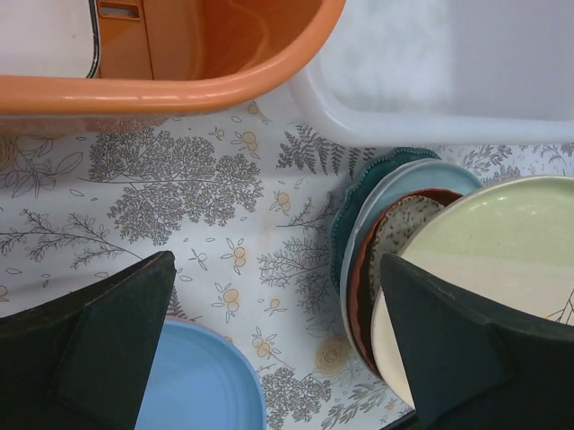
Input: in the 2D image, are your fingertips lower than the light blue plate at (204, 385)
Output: No.
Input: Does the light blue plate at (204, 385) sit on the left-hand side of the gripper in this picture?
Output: yes
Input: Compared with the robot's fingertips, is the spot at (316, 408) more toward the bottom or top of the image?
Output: The spot at (316, 408) is closer to the bottom edge than the robot's fingertips.
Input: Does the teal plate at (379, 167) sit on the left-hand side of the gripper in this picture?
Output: no
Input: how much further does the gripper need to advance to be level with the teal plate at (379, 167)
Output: 6.4 inches in the pointing direction.
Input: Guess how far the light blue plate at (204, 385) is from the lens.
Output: The light blue plate at (204, 385) sits about 9.9 inches away.
